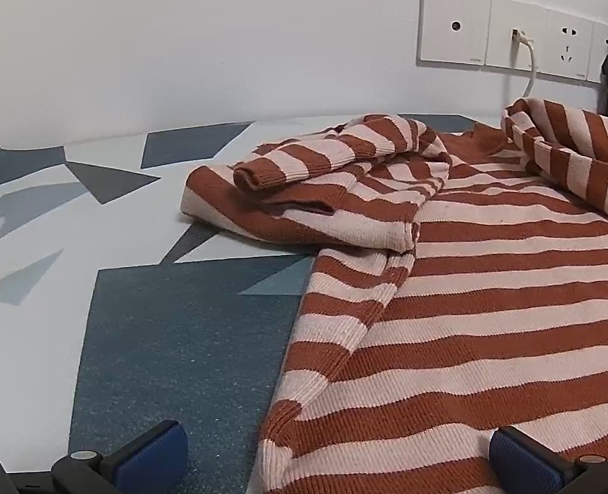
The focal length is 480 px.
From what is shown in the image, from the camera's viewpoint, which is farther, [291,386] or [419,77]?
[419,77]

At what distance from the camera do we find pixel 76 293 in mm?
229

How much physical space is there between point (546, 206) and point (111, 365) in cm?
28.5

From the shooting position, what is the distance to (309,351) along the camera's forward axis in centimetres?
16.7

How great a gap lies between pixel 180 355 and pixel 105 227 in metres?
0.14

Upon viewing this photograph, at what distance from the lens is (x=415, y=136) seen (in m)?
0.32

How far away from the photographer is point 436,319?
0.20 meters

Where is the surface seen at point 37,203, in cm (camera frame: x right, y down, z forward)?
(-21.0, -4.1, 33.2)

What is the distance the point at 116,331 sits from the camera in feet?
0.66

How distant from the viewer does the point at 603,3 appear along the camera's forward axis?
486mm

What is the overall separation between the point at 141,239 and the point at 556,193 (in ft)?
0.95

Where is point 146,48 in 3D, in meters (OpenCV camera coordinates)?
(-0.162, -0.207, 0.439)

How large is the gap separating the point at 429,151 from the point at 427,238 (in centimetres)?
11.2

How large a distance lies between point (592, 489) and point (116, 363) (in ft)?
0.58

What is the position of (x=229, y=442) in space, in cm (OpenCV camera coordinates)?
(-2.6, 6.6, 15.0)

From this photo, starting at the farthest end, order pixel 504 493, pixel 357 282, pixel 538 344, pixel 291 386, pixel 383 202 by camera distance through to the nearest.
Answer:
pixel 383 202 > pixel 357 282 > pixel 538 344 > pixel 291 386 > pixel 504 493

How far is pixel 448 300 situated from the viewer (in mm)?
212

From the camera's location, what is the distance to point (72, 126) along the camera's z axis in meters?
0.46

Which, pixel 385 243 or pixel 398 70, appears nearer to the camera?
pixel 385 243

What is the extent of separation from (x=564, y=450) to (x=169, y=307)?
0.590 ft

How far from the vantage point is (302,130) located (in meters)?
0.45

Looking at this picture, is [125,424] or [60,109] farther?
[60,109]

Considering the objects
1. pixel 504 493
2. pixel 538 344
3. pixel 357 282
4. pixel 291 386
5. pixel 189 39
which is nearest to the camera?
pixel 504 493
